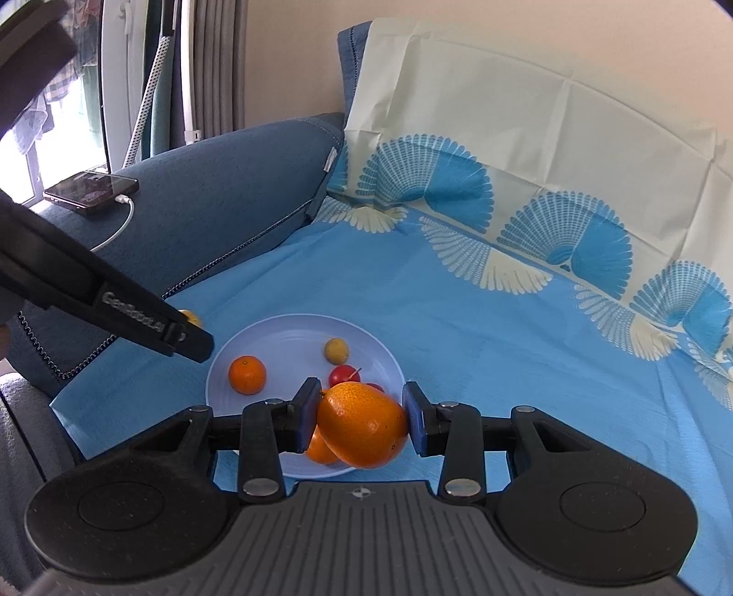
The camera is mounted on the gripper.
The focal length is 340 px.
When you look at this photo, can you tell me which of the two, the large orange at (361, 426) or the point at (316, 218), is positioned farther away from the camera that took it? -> point at (316, 218)
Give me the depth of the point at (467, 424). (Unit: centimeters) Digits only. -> 8.6
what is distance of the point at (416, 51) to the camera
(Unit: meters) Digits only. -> 0.495
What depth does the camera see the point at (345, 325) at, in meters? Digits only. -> 0.387
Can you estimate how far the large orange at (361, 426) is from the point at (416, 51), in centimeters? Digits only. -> 64.3
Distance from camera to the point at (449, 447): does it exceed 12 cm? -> no
